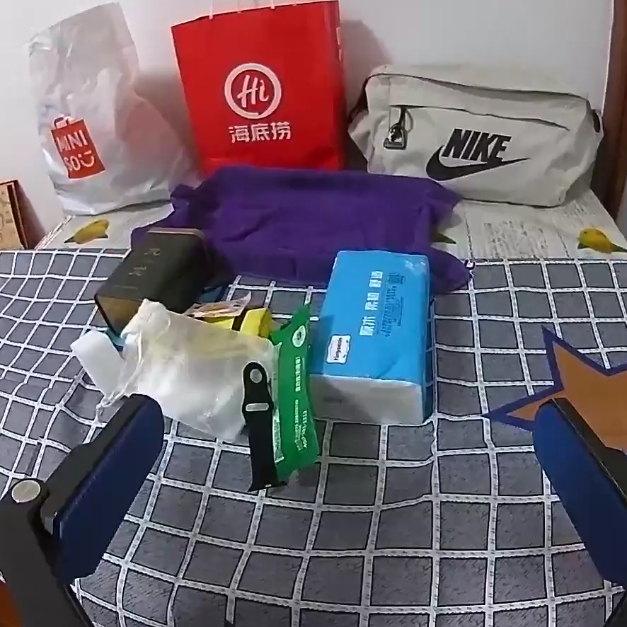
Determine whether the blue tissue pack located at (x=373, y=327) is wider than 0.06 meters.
yes
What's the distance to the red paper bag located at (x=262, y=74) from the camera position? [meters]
0.559 meters
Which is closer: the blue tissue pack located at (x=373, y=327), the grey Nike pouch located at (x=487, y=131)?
the blue tissue pack
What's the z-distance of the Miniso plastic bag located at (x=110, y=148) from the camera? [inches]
21.6 inches
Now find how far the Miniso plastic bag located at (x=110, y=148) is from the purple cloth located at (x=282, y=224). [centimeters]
28.7 centimeters
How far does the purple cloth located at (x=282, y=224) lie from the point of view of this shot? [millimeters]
566 millimeters
